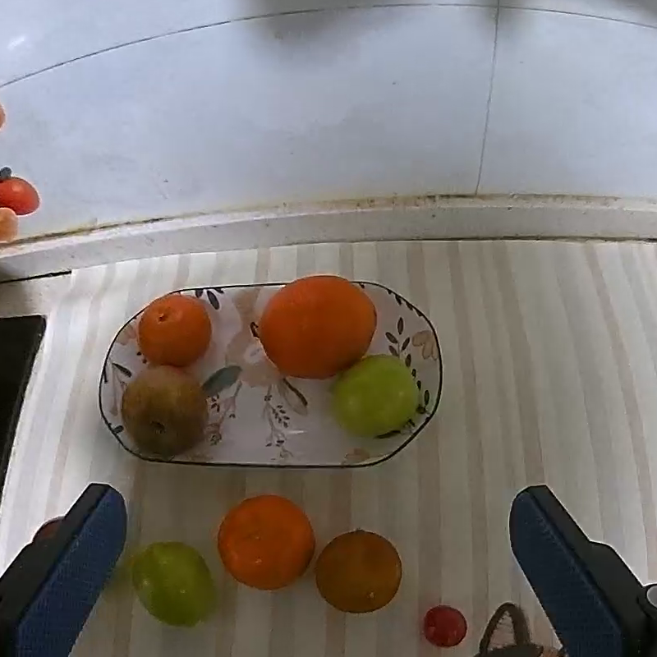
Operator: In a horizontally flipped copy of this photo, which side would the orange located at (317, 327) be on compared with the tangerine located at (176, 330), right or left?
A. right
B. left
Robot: B
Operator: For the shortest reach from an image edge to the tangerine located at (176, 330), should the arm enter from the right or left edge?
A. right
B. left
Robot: B
